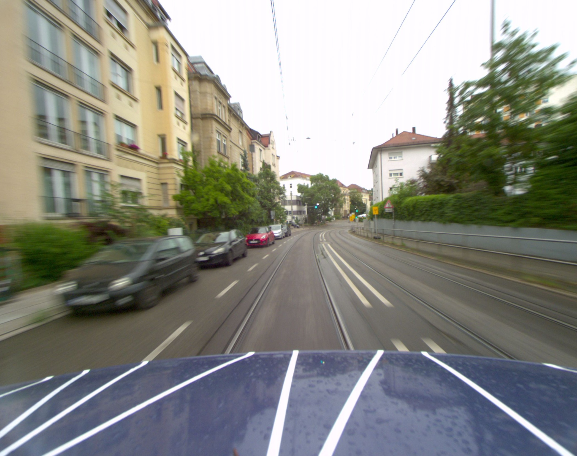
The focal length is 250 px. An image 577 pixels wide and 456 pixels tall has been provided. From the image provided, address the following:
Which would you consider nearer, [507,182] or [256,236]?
[507,182]

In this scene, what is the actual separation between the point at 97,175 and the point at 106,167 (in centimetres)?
65

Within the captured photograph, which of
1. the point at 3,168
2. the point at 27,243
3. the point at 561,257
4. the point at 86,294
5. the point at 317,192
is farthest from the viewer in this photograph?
the point at 317,192

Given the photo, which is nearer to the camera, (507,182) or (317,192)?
(507,182)

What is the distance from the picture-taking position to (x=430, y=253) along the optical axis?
35.5 feet

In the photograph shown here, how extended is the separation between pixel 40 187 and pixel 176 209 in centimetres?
925

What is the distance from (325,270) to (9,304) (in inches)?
319

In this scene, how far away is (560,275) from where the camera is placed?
6117mm

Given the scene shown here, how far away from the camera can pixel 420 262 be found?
31.3 ft

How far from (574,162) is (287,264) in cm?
1003

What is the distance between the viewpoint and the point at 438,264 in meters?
8.76

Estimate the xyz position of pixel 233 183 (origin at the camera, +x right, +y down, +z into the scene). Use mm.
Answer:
(-3907, -3184, 18117)

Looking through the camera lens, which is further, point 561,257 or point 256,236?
point 256,236

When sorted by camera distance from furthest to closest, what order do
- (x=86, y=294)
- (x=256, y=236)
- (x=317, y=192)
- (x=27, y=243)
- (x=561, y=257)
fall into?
(x=317, y=192) → (x=256, y=236) → (x=27, y=243) → (x=561, y=257) → (x=86, y=294)

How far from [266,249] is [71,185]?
1055 cm

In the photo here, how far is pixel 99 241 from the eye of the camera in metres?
9.08

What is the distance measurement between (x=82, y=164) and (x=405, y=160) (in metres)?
40.3

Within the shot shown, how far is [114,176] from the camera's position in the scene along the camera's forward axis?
1302 centimetres

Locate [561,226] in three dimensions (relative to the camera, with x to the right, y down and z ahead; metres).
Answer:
(8.39, -0.04, 7.42)

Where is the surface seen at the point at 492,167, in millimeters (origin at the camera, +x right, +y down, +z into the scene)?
(8396, -2469, 9992)

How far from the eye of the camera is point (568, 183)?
7.13m

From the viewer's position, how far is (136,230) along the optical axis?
11613 millimetres

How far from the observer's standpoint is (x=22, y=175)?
30.0ft
